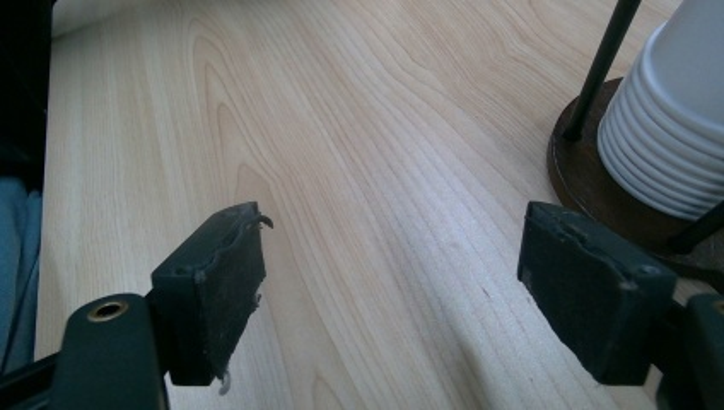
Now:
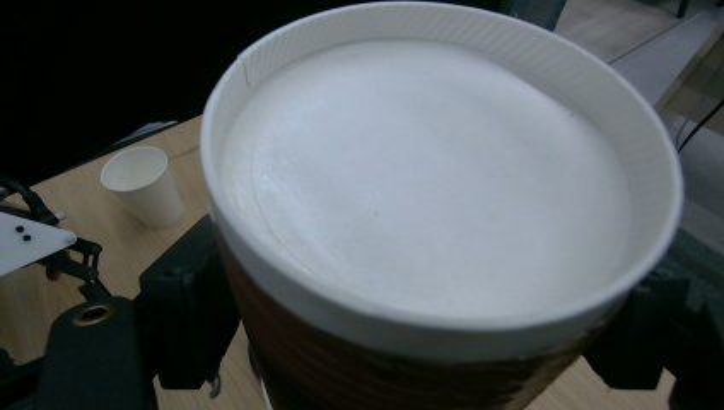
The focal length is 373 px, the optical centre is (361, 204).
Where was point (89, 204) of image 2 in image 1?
out of view
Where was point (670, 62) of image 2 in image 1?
out of view
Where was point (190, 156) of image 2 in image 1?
out of view
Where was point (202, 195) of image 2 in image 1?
out of view
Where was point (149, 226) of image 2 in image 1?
out of view
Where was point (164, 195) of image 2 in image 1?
out of view
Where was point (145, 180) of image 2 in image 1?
out of view
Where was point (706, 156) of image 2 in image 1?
out of view
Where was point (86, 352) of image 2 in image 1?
on the gripper
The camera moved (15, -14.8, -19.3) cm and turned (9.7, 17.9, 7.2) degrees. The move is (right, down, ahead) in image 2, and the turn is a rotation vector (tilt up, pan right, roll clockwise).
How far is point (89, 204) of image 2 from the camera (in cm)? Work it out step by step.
Same point in image 1: out of view, so can't triangulate
Estimated depth ~ 51.8 cm
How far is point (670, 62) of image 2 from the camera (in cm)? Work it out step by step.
Same point in image 1: out of view, so can't triangulate
Estimated depth ~ 204.7 cm
